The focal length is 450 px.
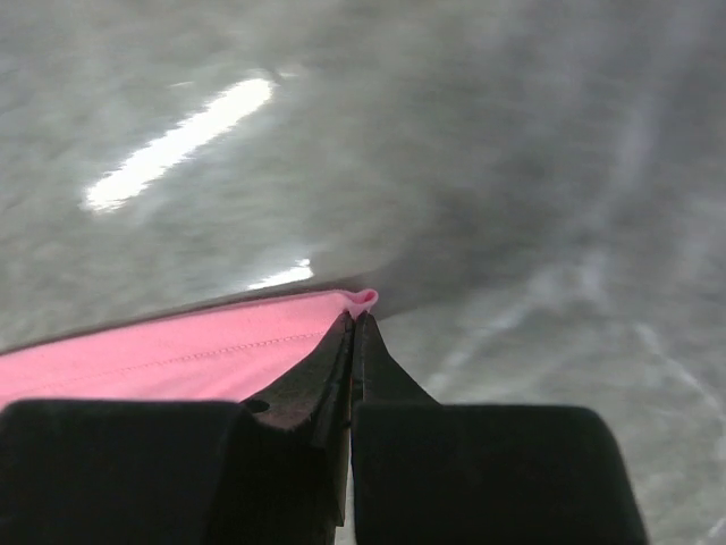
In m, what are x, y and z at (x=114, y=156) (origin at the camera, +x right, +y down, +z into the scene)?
(-0.077, -0.034, 0.132)

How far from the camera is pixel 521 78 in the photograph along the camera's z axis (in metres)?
0.12

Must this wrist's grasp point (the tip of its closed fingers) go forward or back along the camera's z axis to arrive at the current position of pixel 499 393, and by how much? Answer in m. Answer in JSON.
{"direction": "forward", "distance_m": 0.020}

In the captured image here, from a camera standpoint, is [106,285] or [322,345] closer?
[322,345]

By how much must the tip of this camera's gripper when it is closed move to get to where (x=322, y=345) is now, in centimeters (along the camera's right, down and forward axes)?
(-0.7, 0.1, -3.6)

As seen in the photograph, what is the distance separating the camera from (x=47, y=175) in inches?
5.34

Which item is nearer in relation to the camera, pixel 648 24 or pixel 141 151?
pixel 648 24

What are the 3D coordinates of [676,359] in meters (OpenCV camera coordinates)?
(0.110, 0.032, 0.159)

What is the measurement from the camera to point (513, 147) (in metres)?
0.13

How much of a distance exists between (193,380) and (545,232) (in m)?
0.14

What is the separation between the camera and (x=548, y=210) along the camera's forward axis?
0.14 metres

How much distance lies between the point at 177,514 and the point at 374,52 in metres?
0.12

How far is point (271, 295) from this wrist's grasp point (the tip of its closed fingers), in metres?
0.03

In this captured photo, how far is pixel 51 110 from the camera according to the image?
126 millimetres

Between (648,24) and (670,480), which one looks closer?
(648,24)

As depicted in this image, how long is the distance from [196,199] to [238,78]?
3.9cm

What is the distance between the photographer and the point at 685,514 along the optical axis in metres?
0.20

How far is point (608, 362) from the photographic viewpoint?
6.33 inches

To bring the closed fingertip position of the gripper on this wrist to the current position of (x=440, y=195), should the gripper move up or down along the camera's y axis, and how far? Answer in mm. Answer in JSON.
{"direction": "up", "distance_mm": 41}

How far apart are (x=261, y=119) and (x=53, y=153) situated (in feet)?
0.21

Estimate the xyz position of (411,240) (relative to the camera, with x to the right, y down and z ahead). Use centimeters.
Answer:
(1.2, -1.0, 14.1)

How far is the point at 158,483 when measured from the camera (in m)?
0.03

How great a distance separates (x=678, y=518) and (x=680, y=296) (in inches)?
4.85

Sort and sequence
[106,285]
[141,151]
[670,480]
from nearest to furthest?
[141,151] < [106,285] < [670,480]

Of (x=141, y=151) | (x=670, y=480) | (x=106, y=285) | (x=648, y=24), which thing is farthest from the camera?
(x=670, y=480)

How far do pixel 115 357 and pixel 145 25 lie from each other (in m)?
0.12

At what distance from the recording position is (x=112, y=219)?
142 mm
